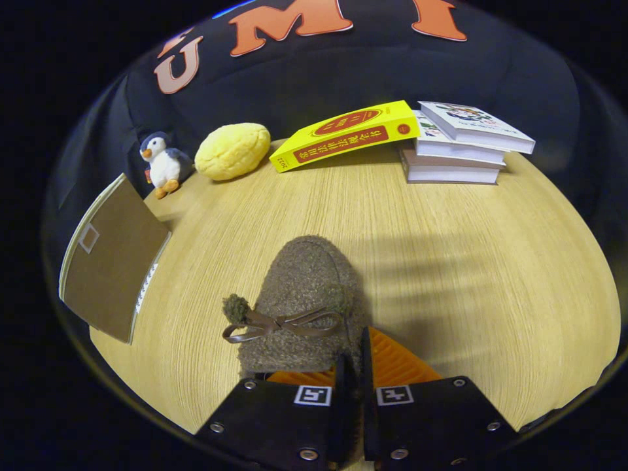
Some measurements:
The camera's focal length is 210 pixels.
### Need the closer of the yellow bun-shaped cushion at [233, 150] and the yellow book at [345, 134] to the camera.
That would be the yellow book.

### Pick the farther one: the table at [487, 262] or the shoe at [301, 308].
The table is further away.

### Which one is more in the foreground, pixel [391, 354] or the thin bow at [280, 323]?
Pixel [391, 354], I think.

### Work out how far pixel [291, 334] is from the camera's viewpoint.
Maybe 11.6 centimetres.

